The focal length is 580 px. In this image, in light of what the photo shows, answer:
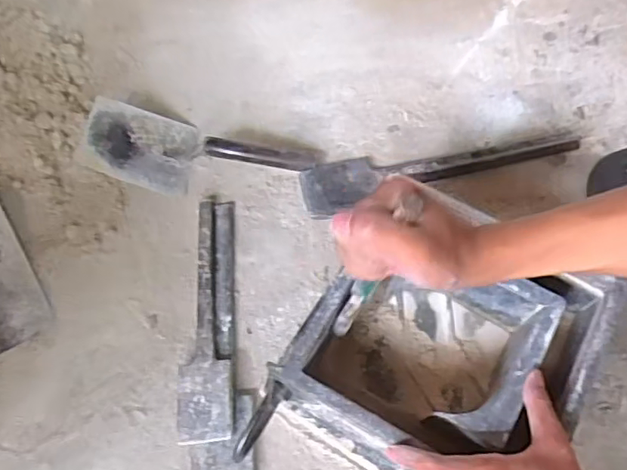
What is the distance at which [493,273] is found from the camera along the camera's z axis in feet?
1.260

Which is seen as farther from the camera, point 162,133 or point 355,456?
point 162,133

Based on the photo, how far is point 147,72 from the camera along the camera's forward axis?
80.7cm

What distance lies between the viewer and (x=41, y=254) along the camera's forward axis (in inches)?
27.48

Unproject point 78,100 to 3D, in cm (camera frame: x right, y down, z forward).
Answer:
(-31.7, -18.2, 78.3)

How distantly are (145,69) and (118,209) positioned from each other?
0.711 ft

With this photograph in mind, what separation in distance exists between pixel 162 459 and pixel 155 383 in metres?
0.079

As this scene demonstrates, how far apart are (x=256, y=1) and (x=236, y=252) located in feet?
1.266

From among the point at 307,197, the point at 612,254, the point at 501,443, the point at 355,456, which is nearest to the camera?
the point at 612,254

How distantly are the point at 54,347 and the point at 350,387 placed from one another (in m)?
0.338

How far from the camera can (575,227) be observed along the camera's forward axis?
0.364m

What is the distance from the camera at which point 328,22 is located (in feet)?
2.685

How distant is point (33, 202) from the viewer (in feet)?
2.380

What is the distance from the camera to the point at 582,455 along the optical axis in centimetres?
58.0

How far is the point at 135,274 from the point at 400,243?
0.422m

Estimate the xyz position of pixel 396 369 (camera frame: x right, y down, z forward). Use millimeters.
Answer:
(81, 133, 572)

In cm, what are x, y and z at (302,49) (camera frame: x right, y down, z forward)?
(-1.5, -25.6, 80.2)

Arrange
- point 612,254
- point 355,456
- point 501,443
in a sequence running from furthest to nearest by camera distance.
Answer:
point 355,456
point 501,443
point 612,254

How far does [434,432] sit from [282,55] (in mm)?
528

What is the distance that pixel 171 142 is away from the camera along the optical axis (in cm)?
74.3

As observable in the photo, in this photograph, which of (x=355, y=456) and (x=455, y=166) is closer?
(x=355, y=456)

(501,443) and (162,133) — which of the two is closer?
(501,443)

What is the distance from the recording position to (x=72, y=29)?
0.845 metres
